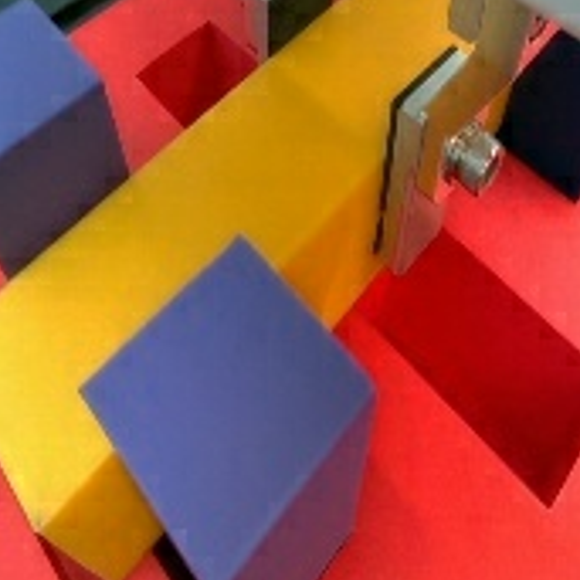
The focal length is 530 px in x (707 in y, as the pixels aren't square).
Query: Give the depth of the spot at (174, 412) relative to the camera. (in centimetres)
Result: Depth: 7 centimetres.
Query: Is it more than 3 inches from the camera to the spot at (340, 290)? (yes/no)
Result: yes
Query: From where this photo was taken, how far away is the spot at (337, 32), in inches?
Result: 5 inches or so.
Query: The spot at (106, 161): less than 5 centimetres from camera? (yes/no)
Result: no
